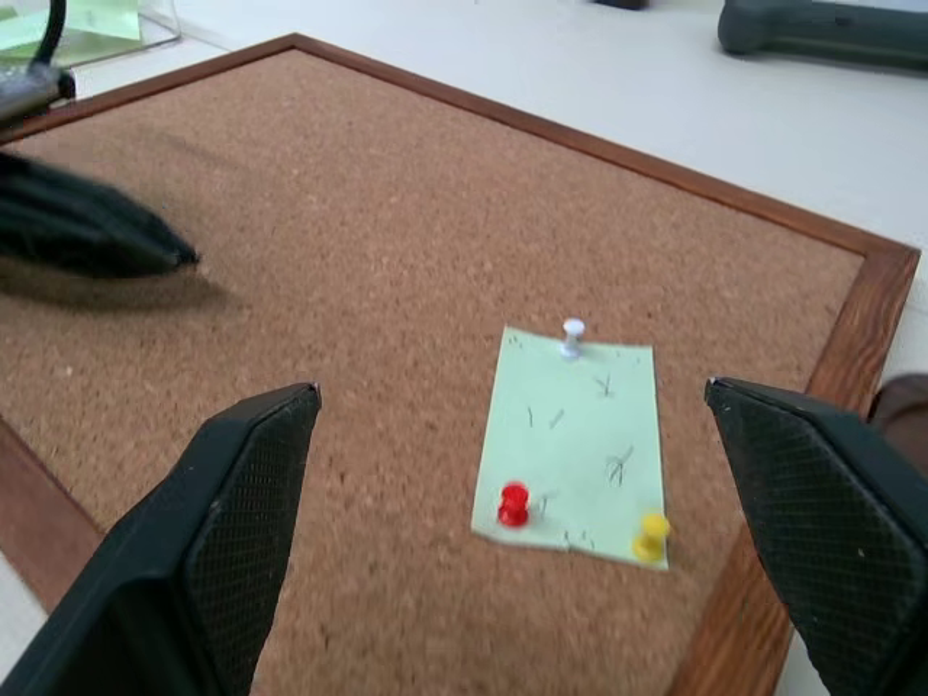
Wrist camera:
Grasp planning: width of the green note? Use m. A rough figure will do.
My estimate is 0.05 meters.

